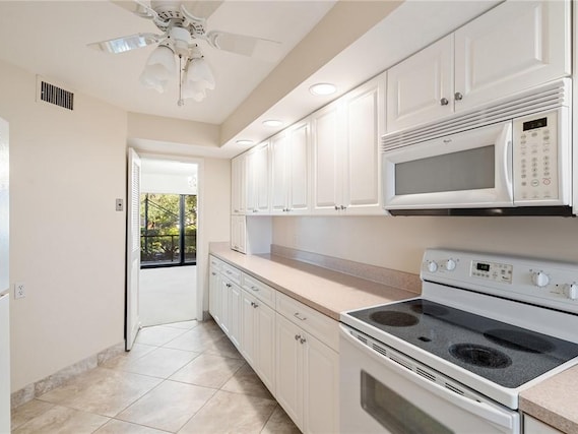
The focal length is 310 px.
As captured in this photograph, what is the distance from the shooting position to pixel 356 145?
1846mm

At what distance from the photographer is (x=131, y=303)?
3.32 metres

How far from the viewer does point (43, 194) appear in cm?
259

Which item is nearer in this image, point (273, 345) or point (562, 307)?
point (562, 307)

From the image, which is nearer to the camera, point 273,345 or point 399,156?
point 399,156

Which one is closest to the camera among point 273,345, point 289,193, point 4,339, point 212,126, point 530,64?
point 530,64

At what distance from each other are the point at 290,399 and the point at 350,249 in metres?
1.13

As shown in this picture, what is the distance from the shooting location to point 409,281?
1884mm

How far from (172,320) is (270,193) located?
2423 millimetres

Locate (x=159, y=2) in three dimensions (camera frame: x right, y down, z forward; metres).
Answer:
(-0.55, -0.92, 1.34)

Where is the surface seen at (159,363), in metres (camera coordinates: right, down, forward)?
(-1.23, 1.41, 3.01)

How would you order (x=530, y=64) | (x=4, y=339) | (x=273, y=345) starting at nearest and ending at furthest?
(x=530, y=64) < (x=4, y=339) < (x=273, y=345)

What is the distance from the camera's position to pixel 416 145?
141 centimetres

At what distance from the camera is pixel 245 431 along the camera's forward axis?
2026 mm

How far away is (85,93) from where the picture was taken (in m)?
2.86

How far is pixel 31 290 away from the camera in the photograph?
253cm

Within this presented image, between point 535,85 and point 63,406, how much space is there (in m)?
3.41

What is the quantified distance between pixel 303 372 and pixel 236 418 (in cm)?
75

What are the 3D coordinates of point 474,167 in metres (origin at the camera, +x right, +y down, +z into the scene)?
(0.74, -0.20, 1.20)

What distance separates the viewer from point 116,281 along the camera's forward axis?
320 centimetres

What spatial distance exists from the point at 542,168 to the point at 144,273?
790cm

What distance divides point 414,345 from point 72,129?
317 cm

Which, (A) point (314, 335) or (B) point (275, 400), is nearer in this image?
(A) point (314, 335)
